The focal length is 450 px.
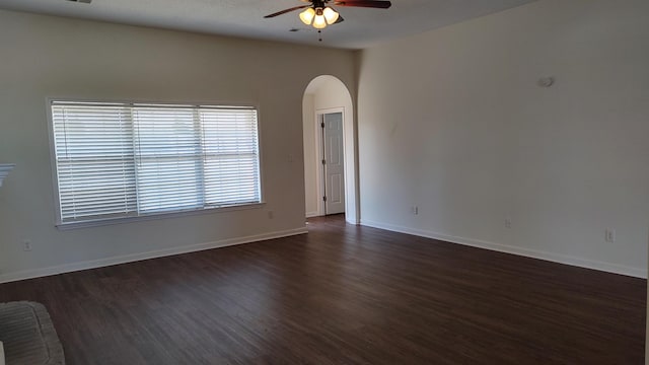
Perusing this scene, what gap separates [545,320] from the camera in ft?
11.2

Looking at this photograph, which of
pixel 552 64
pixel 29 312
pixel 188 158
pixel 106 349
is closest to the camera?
pixel 106 349

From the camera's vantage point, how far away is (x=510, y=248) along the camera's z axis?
5.41 m

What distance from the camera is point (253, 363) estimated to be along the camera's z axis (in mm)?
2898

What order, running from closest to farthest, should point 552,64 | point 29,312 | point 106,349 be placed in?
point 106,349, point 29,312, point 552,64

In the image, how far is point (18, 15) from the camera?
4.75 m

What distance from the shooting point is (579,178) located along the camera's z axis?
4703 mm

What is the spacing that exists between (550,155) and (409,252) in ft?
6.40

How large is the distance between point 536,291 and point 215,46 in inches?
188

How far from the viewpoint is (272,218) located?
670 cm

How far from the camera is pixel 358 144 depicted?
24.8 feet

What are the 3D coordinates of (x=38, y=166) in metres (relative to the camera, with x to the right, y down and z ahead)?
(-3.11, -0.17, 4.93)

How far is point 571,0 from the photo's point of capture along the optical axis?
4613mm

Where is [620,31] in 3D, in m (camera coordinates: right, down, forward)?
(2.79, -1.42, 4.29)

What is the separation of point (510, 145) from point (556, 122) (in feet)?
1.96

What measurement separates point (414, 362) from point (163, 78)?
451cm

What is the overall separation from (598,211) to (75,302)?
5.11 meters

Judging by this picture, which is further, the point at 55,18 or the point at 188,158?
the point at 188,158

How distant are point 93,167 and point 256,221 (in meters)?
2.25

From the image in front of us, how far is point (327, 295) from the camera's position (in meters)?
4.13

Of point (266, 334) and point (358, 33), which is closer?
point (266, 334)

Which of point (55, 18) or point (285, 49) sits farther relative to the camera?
point (285, 49)

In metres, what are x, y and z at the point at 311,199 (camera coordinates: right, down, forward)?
(-0.24, 0.32, 8.63)
